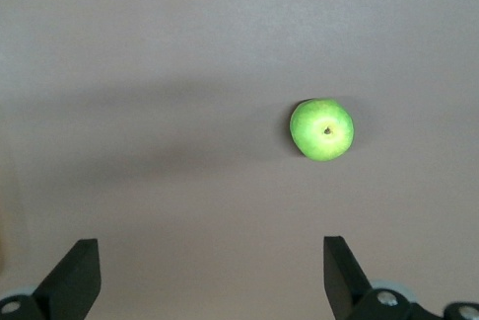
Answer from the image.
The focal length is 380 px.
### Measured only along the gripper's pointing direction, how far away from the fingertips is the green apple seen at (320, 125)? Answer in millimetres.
294

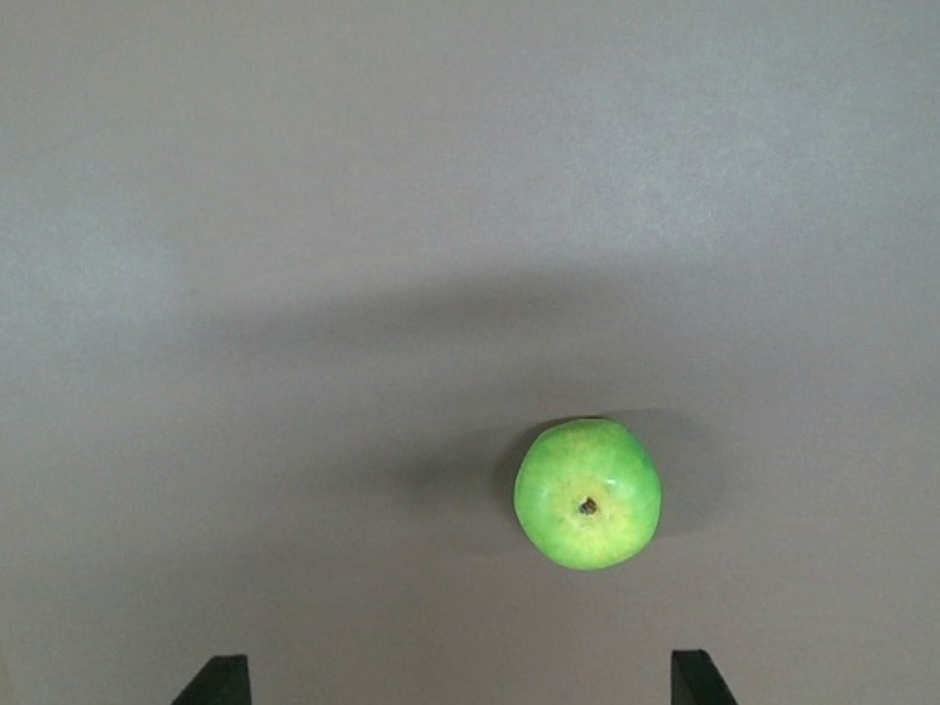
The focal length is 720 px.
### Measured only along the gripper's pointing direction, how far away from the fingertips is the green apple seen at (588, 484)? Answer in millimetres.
194

